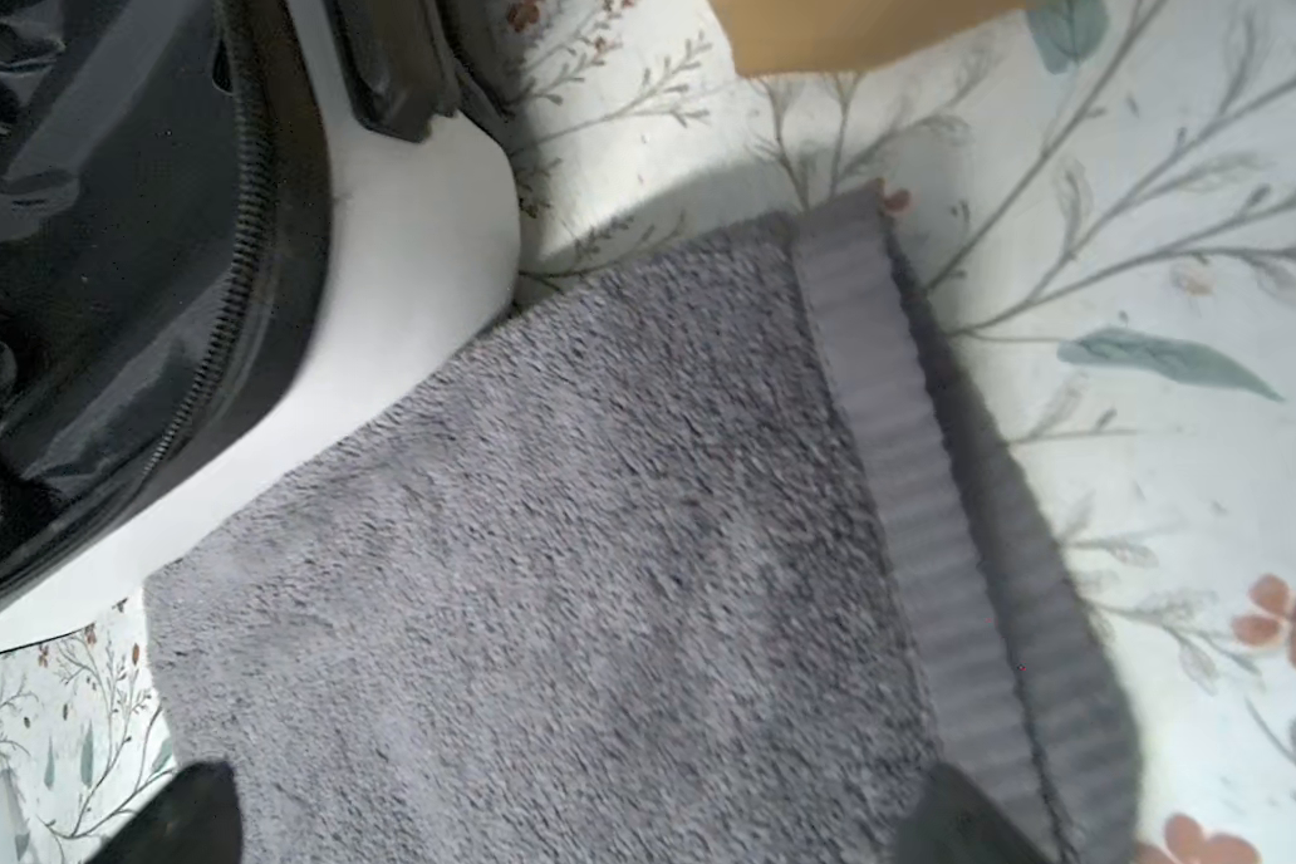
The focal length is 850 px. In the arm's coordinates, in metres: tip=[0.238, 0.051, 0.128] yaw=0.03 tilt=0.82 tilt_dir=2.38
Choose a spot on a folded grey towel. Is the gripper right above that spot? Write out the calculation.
Folded grey towel: at (555, 639)
Where the gripper would land: (834, 639)
Offset right in the image ≈ -0.069 m
Offset up in the image ≈ -0.011 m
Image right, in the arm's axes = (cos(yaw), sin(yaw)) = (cos(0.03), sin(0.03)) = (1.000, 0.030)
Image up, in the arm's axes = (-sin(yaw), cos(yaw)) = (-0.030, 1.000)
Move = offset right · image right + offset up · image up = -0.069 · (1.000, 0.030) + (-0.011) · (-0.030, 1.000) = (-0.069, -0.013) m
Target = tip + move = (0.238, 0.051) + (-0.069, -0.013) = (0.169, 0.038) m
Distance to move = √((-0.069)² + (-0.013)²) = 0.070 m
Lined up (within 0.02 m)? 0.070 ≥ 0.02, so no
